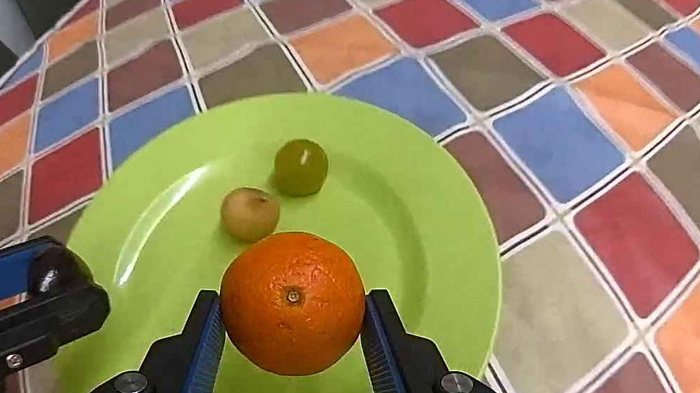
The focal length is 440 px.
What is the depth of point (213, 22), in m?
0.372
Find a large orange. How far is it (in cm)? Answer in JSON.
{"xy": [292, 295], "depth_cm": 10.7}
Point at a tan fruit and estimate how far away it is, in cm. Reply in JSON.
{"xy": [249, 212], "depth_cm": 20.5}
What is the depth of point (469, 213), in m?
0.188
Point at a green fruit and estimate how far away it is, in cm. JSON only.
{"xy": [299, 161], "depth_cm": 21.7}
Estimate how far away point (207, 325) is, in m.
0.103
